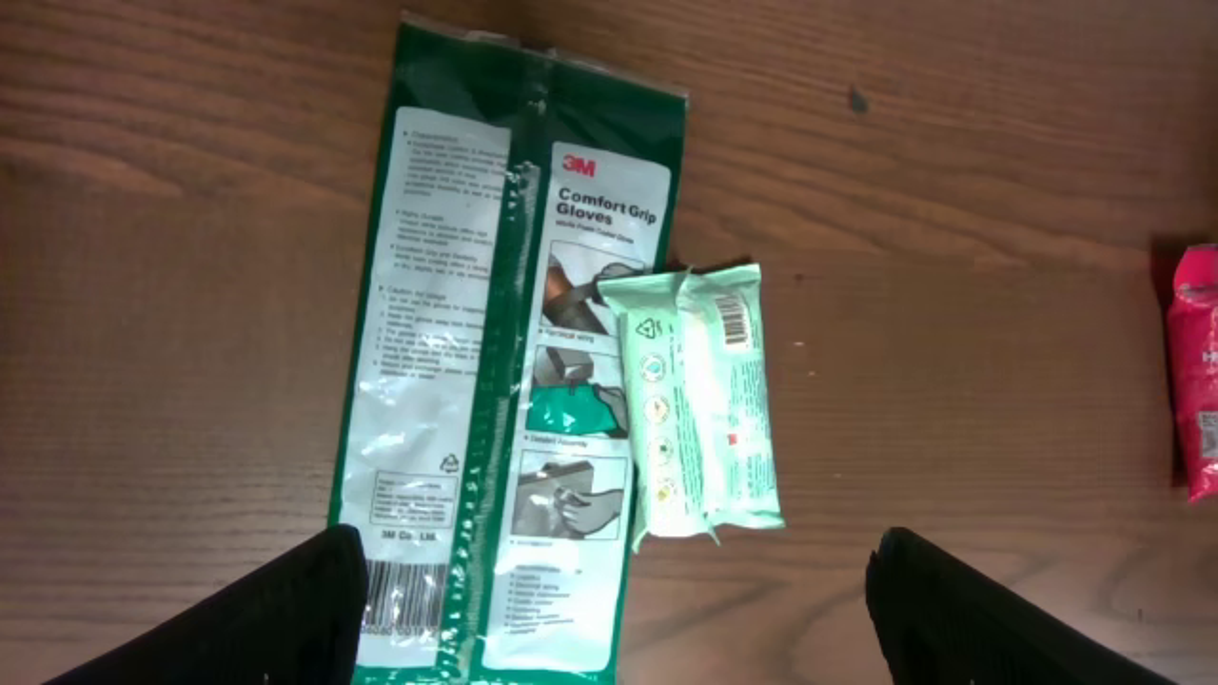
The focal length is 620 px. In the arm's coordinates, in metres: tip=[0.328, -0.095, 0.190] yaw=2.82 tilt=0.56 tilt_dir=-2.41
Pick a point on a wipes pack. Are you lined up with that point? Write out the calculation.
Wipes pack: at (703, 398)
Spot straight below the gripper: (484, 428)
Gap right in the picture ≈ 0.099 m
Gap up in the picture ≈ 0.014 m
Picture right, in the arm's axes = (cos(yaw), sin(yaw)) = (cos(2.82), sin(2.82)) = (-0.949, 0.316)
Picture up, in the arm's axes = (-sin(yaw), cos(yaw)) = (-0.316, -0.949)
Move = gap right × picture right + gap up × picture up = 0.099 × (-0.949, 0.316) + 0.014 × (-0.316, -0.949) = (-0.098, 0.018) m
New position = tip + move = (0.328, -0.095) + (-0.098, 0.018) = (0.230, -0.077) m
Length of the move = √((-0.098)² + 0.018²) = 0.100 m
Lined up (within 0.02 m)? 0.100 ≥ 0.02, so no
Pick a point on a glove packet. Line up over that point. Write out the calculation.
Glove packet: at (457, 286)
Spot straight below the gripper: (484, 428)
Gap right in the picture ≈ -0.013 m
Gap up in the picture ≈ 0.063 m
Picture right, in the arm's axes = (cos(yaw), sin(yaw)) = (cos(2.82), sin(2.82)) = (-0.949, 0.316)
Picture up, in the arm's axes = (-sin(yaw), cos(yaw)) = (-0.316, -0.949)
Move = gap right × picture right + gap up × picture up = -0.013 × (-0.949, 0.316) + 0.063 × (-0.316, -0.949) = (-0.008, -0.064) m
New position = tip + move = (0.328, -0.095) + (-0.008, -0.064) = (0.320, -0.159) m
Length of the move = √((-0.008)² + (-0.064)²) = 0.064 m
Lined up before the move (within 0.02 m)? 0.064 ≥ 0.02, so no
